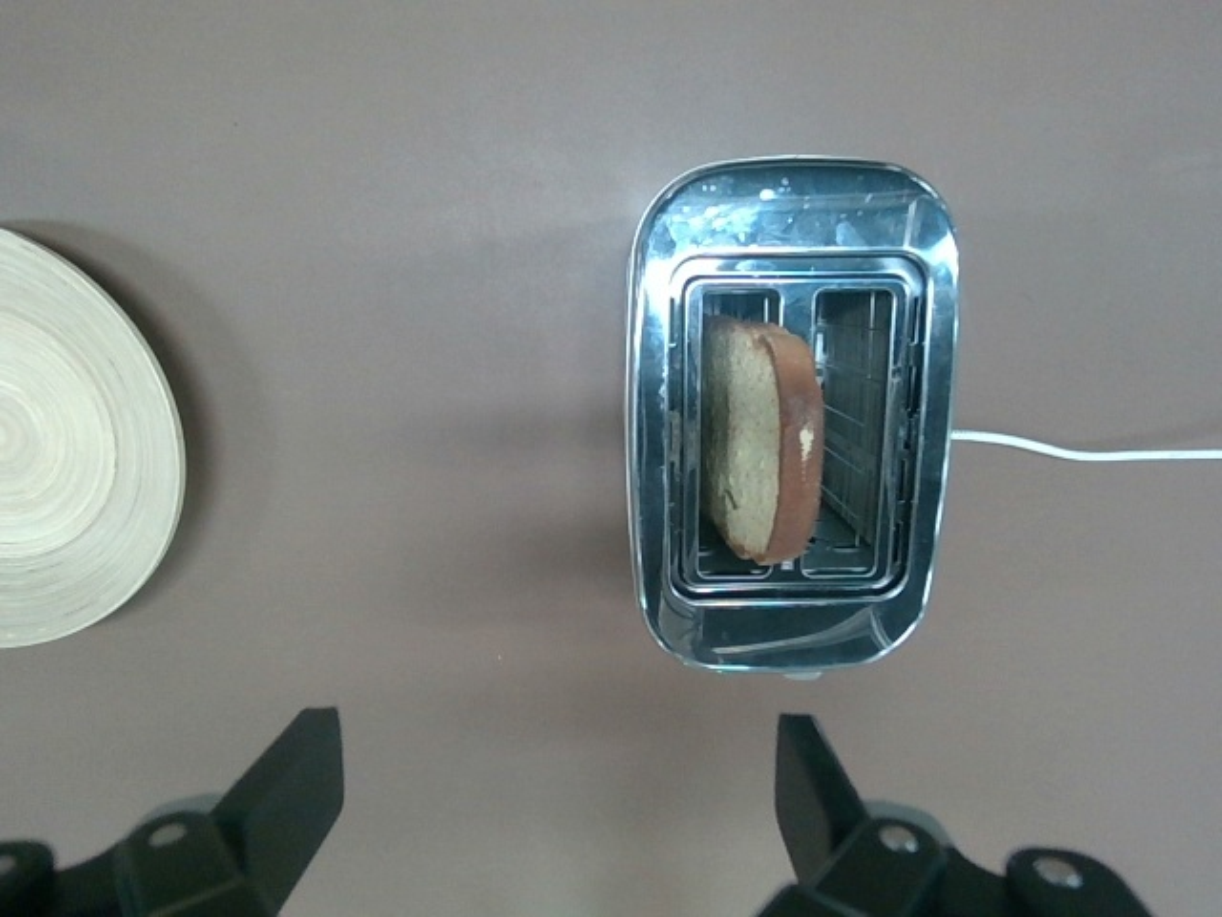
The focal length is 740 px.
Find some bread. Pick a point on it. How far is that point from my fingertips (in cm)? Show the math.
Where the fingertips would meet: pixel (567, 730), depth ~ 16.4 cm
Bread: pixel (760, 396), depth ~ 31.5 cm
Forward = object depth - fingertip depth = 31.5 - 16.4 = 15.1 cm
Right of the fingertips ~ 7.3 cm
Down from the fingertips ~ -8.7 cm
Total distance = sqrt(forward**2 + right**2 + down**2) = sqrt(15.1**2 + 7.3**2 + (-8.7)**2) = 18.9 cm
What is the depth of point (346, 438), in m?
0.54
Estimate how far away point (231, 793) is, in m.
0.12
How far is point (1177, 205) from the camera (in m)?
0.50
